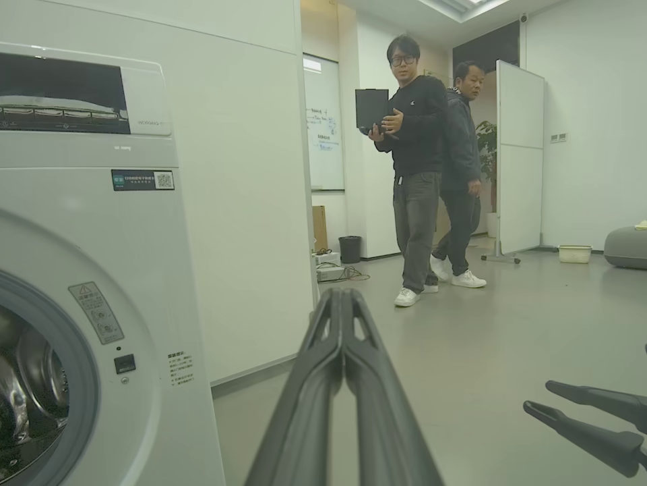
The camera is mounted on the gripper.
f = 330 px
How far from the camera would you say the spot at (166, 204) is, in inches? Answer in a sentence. Along the camera's viewing axis, the spot at (166, 204) is 17.0 inches out.
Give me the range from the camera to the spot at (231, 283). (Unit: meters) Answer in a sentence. From the viewpoint of this photo, the spot at (231, 283) is 1.169 meters away.
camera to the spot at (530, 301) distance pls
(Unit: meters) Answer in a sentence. Seen from the camera, the spot at (530, 301) lies at a depth of 2.037 meters.
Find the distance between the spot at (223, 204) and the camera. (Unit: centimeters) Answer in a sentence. The depth of the spot at (223, 204) is 111.9 centimeters.
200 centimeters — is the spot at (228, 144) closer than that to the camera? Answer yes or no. yes
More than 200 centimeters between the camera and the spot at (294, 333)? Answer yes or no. no
